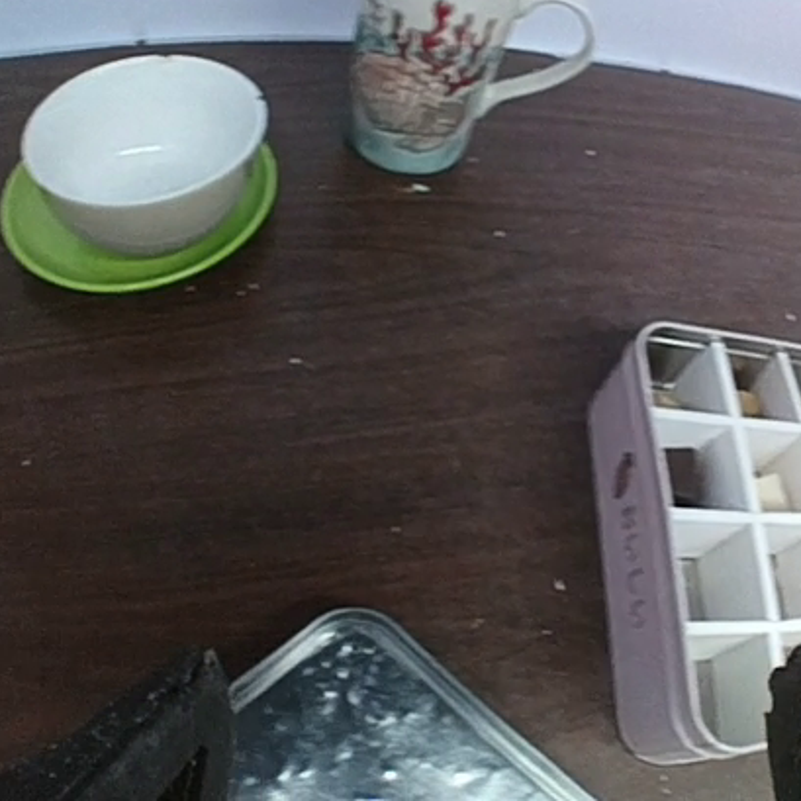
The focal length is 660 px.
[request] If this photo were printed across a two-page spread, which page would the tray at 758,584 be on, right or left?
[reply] right
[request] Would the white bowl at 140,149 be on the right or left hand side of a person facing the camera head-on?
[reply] right
